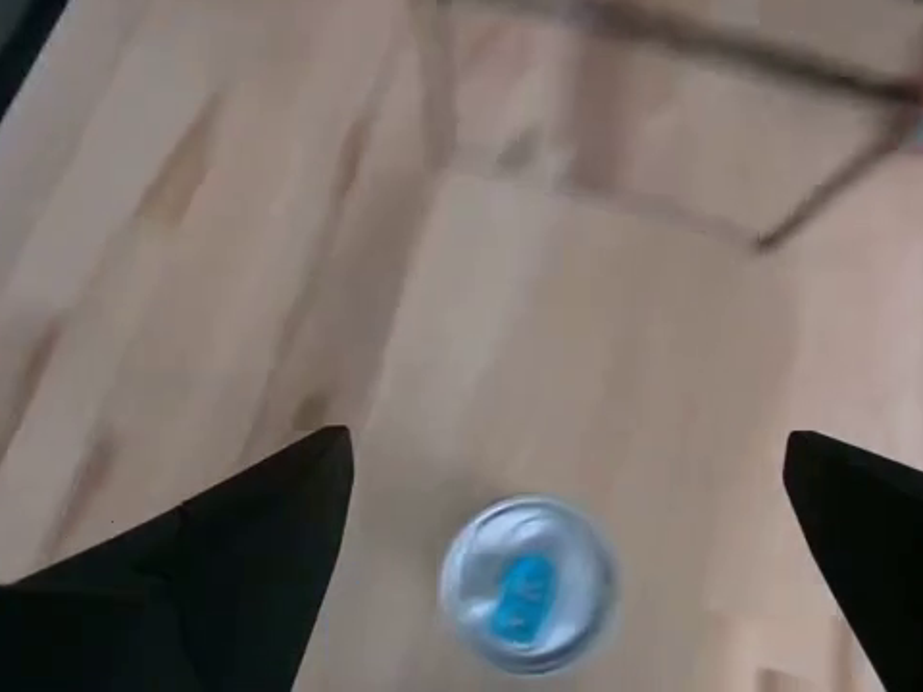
1. From the wrist cam's point of view, where is the blue can @ (527, 581) relative to the gripper's aim, horizontally and vertically? Give it in inches. Round it. Digits only. Positive means right and down.
[0, 7]
2. 14 inches forward along the gripper axis — would that still leave it short of the blue can @ (527, 581)? (yes/no)
No
